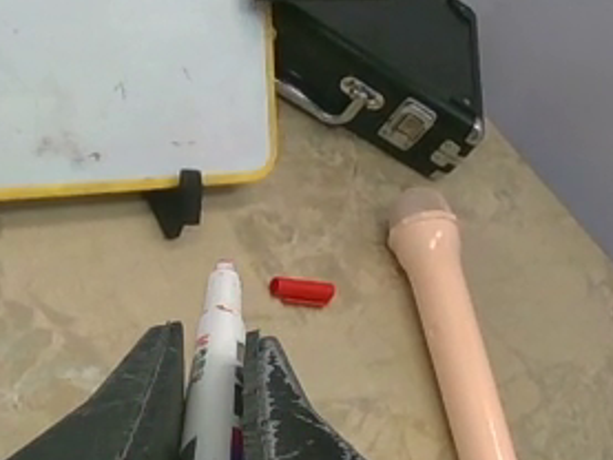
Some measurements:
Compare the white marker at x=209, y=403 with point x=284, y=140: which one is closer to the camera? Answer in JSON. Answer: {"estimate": "white marker at x=209, y=403"}
